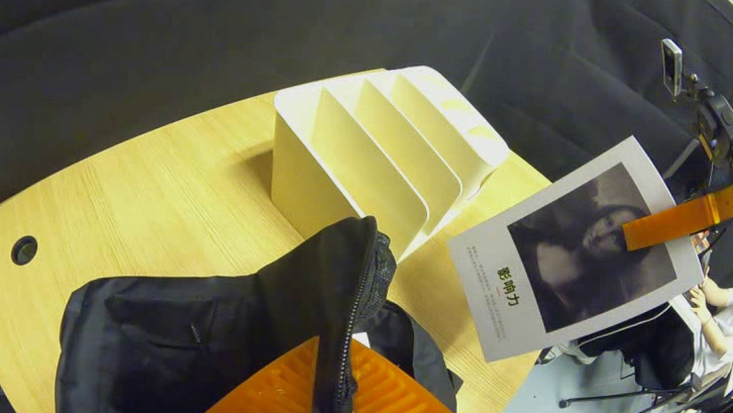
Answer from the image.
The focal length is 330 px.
Seen from the camera, the white bookshelf at (374, 151) lies at a depth of 40.7 centimetres.
From the lens, point (126, 176) is about 43.6 centimetres away.
Of the wooden table at (141, 192) and the black schoolbag at (162, 343), the more remote from the camera is the wooden table.
